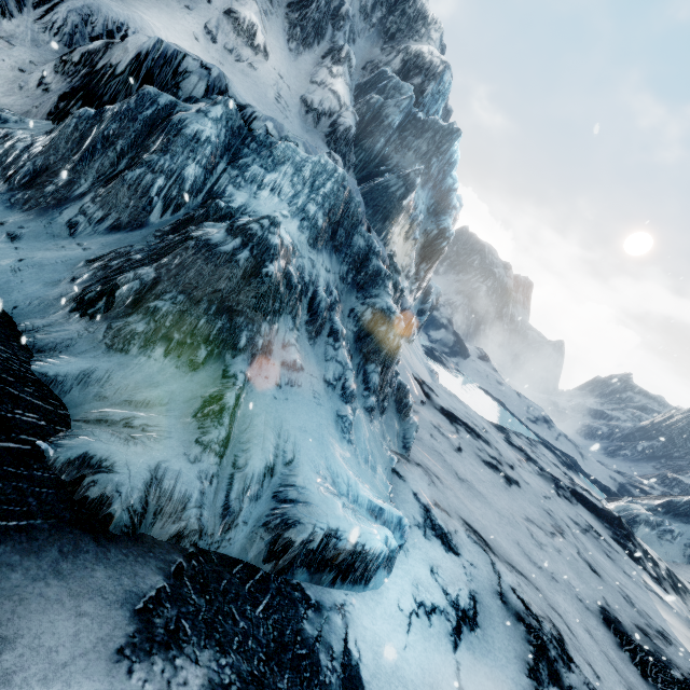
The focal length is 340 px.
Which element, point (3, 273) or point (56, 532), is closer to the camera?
point (56, 532)

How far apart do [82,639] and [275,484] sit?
260cm

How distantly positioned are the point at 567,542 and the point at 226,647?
47.0ft

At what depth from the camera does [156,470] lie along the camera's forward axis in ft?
12.7

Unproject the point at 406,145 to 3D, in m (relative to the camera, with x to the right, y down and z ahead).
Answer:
(4.12, -13.30, 22.94)

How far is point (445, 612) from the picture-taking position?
583cm

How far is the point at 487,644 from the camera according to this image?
5.96 m

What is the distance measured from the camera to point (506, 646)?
617cm

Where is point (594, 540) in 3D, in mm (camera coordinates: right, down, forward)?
(11688, 9164, 16156)

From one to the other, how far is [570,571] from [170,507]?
12.6 m

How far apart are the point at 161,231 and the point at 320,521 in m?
5.86

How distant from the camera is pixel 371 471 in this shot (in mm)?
7441

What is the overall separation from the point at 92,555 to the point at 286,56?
2304 cm

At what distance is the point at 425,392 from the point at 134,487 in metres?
15.2

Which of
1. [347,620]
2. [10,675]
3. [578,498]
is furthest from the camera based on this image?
[578,498]

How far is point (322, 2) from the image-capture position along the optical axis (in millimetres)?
19625

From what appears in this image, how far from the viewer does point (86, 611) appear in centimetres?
271

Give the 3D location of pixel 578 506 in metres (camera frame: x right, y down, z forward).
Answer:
(12.70, 8.77, 18.77)

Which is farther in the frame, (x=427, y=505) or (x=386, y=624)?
(x=427, y=505)

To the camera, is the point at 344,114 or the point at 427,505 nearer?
the point at 427,505

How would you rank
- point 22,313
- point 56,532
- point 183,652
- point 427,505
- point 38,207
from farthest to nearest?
point 427,505
point 38,207
point 22,313
point 56,532
point 183,652

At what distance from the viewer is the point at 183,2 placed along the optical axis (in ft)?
46.2

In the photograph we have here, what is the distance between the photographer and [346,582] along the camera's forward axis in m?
4.88
